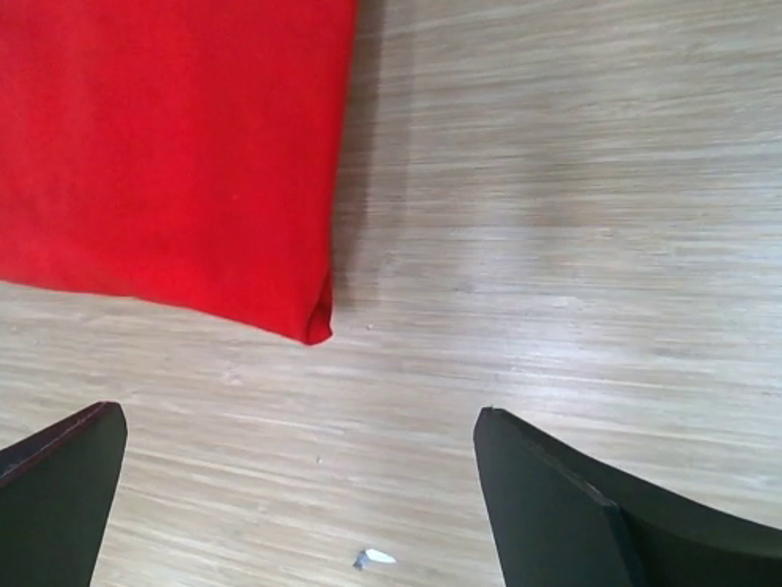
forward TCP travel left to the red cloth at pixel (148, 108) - 0.173 m
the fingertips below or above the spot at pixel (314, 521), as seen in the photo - above
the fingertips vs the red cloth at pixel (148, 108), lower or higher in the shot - lower
